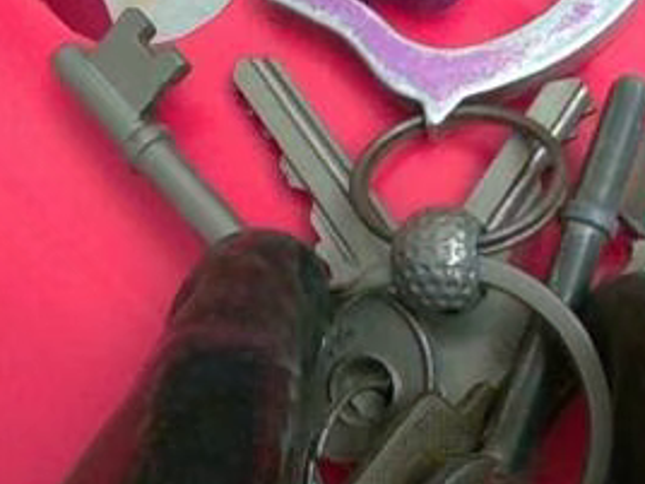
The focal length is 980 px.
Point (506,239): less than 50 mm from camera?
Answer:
no
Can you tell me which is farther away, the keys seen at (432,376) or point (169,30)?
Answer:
point (169,30)
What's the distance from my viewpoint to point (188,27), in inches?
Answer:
5.2
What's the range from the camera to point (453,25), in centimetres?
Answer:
12.7
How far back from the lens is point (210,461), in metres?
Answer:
0.063
